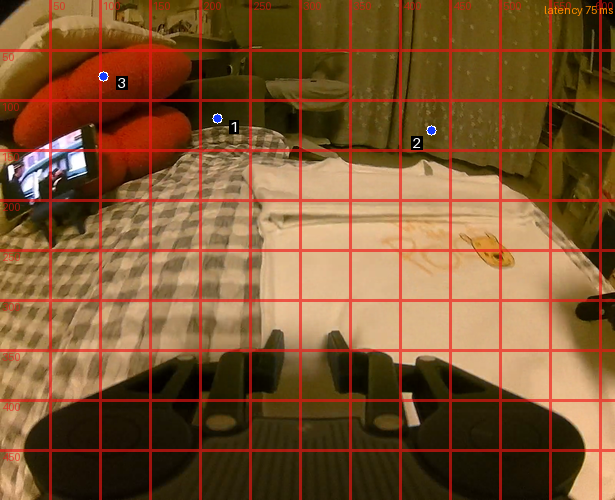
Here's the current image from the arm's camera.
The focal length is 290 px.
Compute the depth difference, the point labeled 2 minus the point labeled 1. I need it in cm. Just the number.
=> 105.7
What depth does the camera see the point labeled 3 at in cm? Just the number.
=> 26.6
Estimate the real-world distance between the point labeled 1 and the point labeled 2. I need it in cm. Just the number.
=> 159.4
